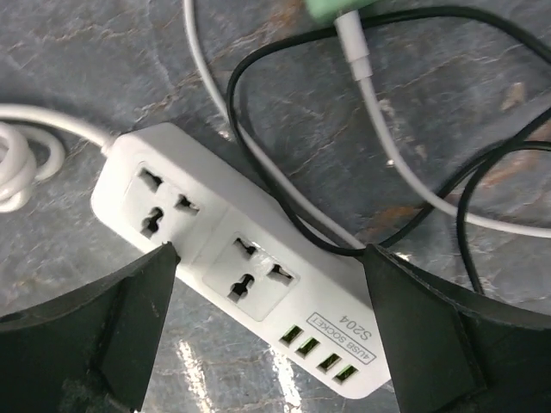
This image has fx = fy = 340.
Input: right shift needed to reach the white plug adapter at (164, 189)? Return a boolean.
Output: false
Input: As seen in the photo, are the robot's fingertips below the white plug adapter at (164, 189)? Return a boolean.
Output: true
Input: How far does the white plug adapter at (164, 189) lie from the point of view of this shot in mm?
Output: approx. 142 millimeters
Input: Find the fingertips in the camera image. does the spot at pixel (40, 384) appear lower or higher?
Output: lower
